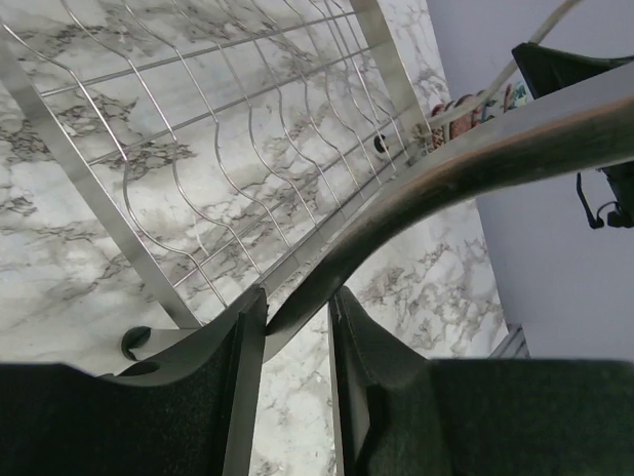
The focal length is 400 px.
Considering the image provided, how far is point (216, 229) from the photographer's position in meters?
0.329

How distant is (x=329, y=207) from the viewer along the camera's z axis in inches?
17.16

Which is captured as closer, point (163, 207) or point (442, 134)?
point (163, 207)

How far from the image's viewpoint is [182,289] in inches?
11.73

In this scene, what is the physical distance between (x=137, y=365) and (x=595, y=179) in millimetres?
759

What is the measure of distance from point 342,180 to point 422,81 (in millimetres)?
304

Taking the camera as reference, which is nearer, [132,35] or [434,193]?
[434,193]

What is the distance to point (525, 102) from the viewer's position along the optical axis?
48.0cm

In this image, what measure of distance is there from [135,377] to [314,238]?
0.343m

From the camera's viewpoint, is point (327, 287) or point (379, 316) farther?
point (379, 316)

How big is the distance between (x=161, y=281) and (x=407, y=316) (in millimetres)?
328

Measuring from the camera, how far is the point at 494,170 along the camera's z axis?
0.080 meters

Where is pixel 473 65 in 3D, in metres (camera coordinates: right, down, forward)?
(0.282, -0.311, 0.722)

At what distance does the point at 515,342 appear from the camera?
0.759 metres

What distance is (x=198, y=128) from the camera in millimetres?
332

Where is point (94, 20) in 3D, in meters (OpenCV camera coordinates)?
(-0.157, -0.154, 0.283)

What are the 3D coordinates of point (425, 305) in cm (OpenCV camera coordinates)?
(14.7, 9.1, 54.5)

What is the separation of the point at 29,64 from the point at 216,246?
0.557 feet

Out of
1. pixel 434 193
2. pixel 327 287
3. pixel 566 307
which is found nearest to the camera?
pixel 434 193

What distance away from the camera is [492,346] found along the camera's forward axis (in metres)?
0.689

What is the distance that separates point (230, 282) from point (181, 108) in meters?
0.146

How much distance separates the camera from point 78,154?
25.8 centimetres

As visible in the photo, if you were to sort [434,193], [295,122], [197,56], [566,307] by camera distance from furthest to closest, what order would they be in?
[566,307], [295,122], [197,56], [434,193]
